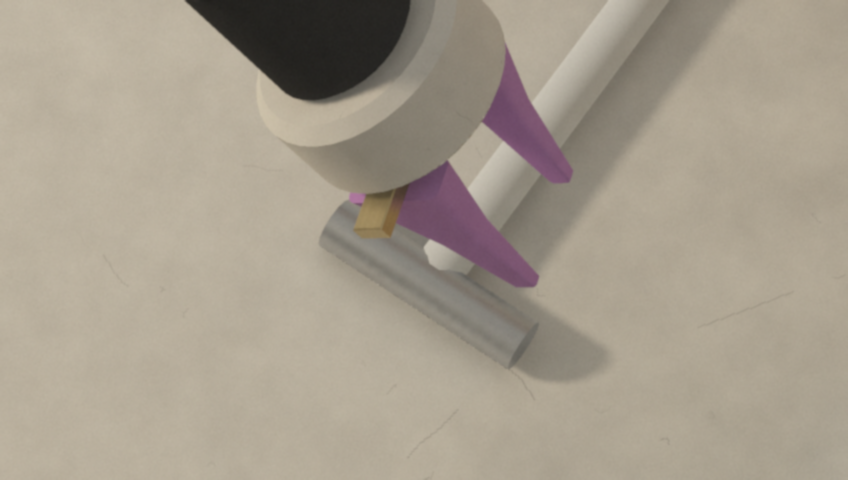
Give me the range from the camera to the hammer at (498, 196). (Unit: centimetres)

about 120.2 cm

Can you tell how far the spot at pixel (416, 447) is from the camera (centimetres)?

about 118.2 cm

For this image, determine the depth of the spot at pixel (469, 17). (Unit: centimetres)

about 75.9 cm

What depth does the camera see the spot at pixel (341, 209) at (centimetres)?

about 119.8 cm

